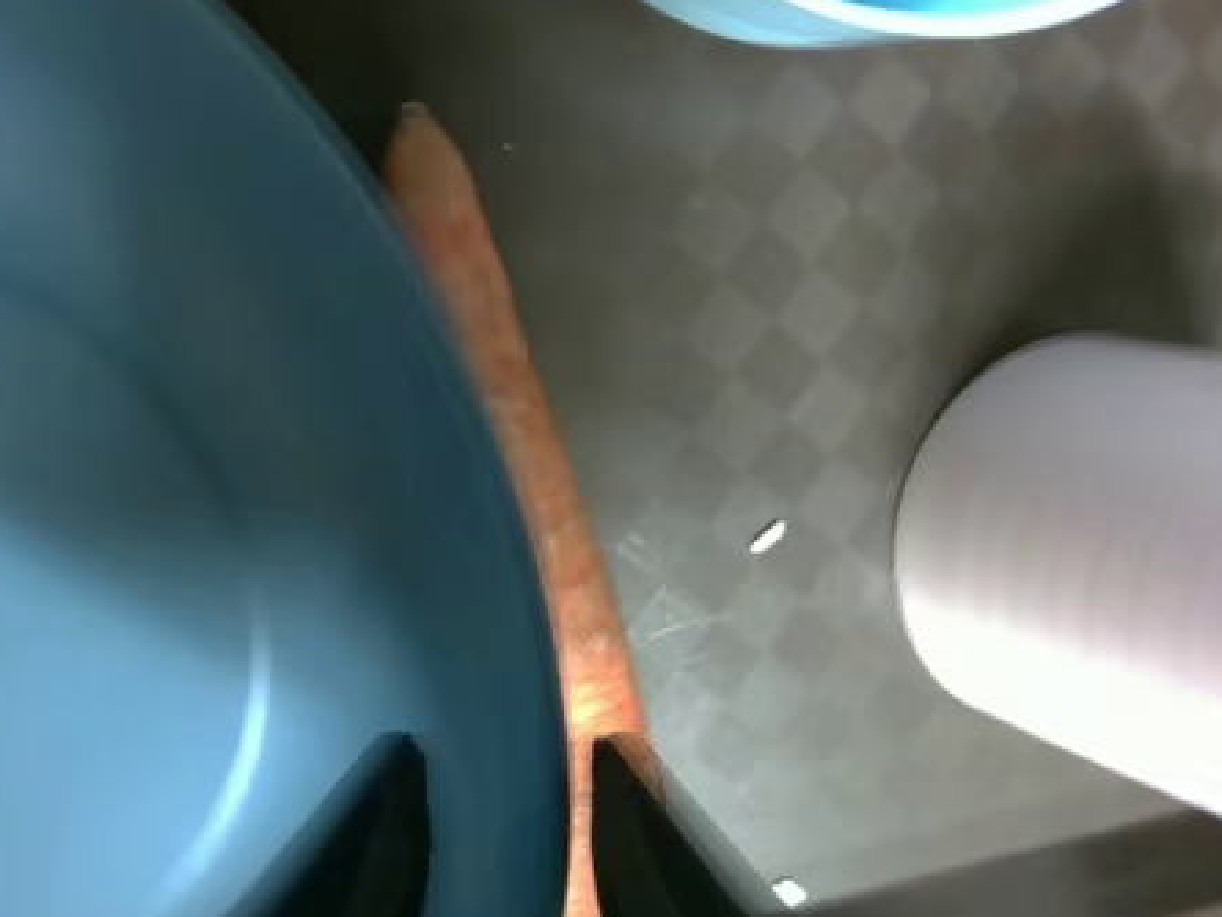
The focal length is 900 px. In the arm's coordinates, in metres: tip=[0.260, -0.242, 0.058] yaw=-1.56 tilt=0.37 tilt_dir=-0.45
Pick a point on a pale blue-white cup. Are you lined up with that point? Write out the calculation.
Pale blue-white cup: pixel (774, 6)
Where the gripper would land: (429, 613)
Offset right in the picture ≈ 0.042 m
Offset up in the picture ≈ 0.091 m
Picture right, in the arm's axes = (cos(yaw), sin(yaw)) = (cos(-1.56), sin(-1.56)) = (0.011, -1.000)
Picture up, in the arm's axes = (-sin(yaw), cos(yaw)) = (1.000, 0.011)
Move = offset right × picture right + offset up × picture up = 0.042 × (0.011, -1.000) + 0.091 × (1.000, 0.011) = (0.091, -0.041) m
Target = tip + move = (0.260, -0.242) + (0.091, -0.041) = (0.351, -0.283) m
Distance to move = √(0.091² + (-0.041)²) = 0.100 m
Lined up (within 0.02 m)? 0.100 ≥ 0.02, so no
